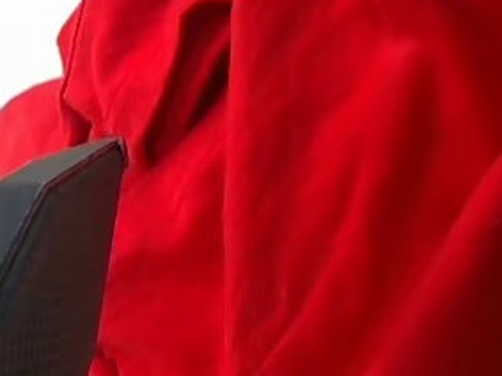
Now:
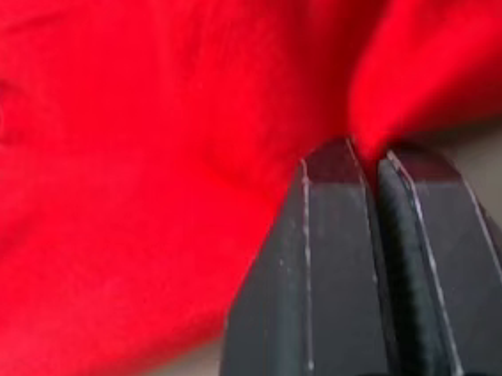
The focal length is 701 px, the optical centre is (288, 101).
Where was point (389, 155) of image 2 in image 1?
on the gripper
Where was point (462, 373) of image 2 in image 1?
on the gripper
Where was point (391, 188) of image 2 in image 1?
on the gripper
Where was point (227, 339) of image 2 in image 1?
on the gripper
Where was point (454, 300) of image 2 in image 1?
on the gripper
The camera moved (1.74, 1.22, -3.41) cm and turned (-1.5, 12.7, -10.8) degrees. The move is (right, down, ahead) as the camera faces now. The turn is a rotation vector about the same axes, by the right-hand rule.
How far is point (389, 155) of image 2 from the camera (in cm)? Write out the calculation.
Match in image 1: it moves with the camera, so can't triangulate
Depth by eye ≈ 8.5 cm
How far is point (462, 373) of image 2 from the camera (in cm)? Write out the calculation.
Match in image 1: it moves with the camera, so can't triangulate
Depth by eye ≈ 5.7 cm
